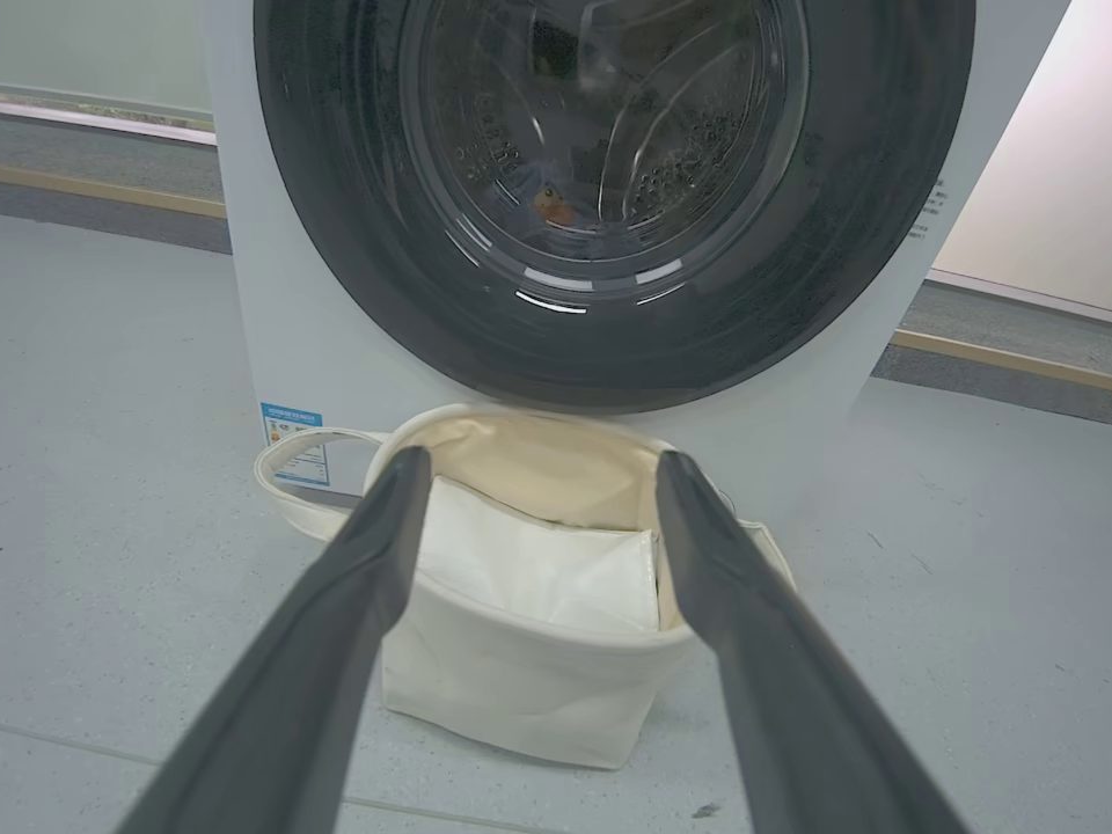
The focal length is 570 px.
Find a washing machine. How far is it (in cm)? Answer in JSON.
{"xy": [484, 247], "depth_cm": 50.6}
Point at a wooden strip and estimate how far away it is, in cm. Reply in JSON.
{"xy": [93, 187], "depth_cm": 121.7}
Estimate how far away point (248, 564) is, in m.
0.630
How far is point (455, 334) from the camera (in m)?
0.498
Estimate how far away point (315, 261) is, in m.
0.506
